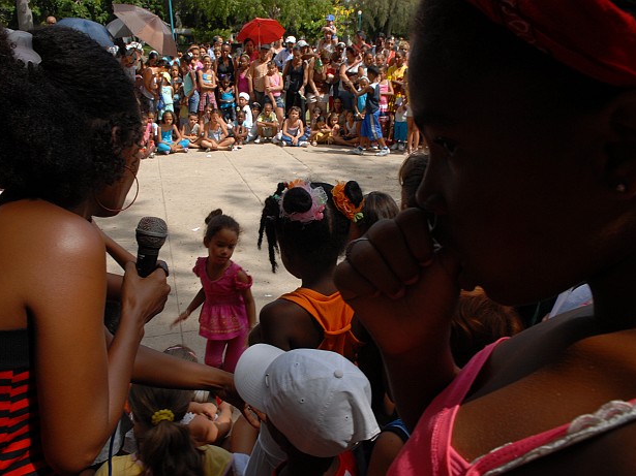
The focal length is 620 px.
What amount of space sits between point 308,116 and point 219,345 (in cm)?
1098

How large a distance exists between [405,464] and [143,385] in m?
1.80

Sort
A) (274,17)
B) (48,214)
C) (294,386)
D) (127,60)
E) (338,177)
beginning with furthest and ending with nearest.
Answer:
(274,17), (127,60), (338,177), (294,386), (48,214)

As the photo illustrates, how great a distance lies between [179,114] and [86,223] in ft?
42.8

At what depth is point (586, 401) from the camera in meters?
0.72

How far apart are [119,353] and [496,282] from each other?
120cm

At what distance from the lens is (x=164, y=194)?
891 centimetres

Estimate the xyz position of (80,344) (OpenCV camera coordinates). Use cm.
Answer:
(-55, 25, 143)

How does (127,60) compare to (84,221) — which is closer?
(84,221)

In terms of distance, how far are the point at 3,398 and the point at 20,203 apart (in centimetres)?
47

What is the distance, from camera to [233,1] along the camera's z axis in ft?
99.3

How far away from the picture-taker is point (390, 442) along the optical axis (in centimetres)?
192

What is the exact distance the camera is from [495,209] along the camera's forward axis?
80 centimetres

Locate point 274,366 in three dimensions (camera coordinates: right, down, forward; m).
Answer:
(-0.14, 0.42, 2.04)

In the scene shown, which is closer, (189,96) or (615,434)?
(615,434)

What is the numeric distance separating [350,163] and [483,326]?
30.5 ft

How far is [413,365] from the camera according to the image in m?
1.05

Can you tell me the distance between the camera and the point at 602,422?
675 millimetres

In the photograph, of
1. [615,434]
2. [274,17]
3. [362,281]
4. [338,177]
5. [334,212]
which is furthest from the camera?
[274,17]

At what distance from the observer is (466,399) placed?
35.3 inches

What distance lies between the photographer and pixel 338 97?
557 inches

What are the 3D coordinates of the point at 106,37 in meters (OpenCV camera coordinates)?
(-3.19, -3.02, 9.23)

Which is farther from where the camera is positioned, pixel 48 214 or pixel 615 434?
pixel 48 214
